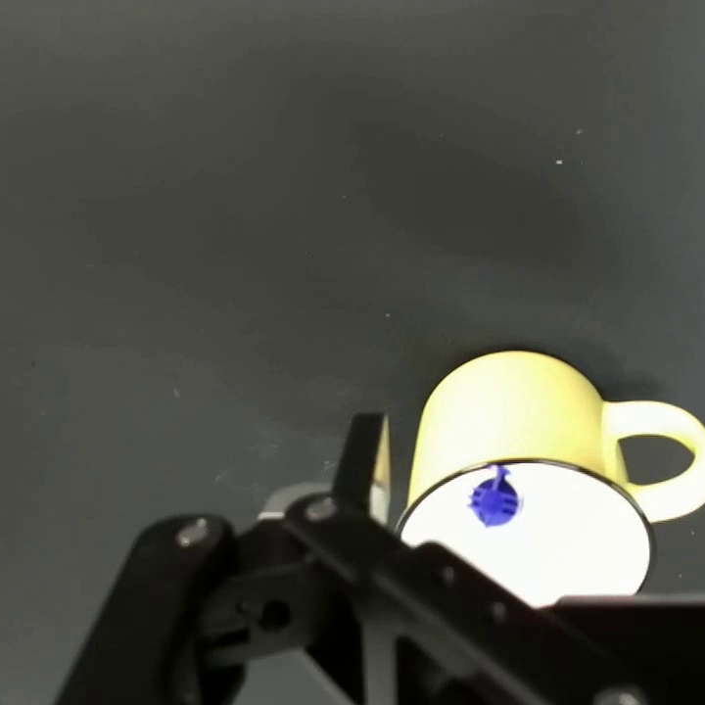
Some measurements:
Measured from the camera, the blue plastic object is 24 cm away.
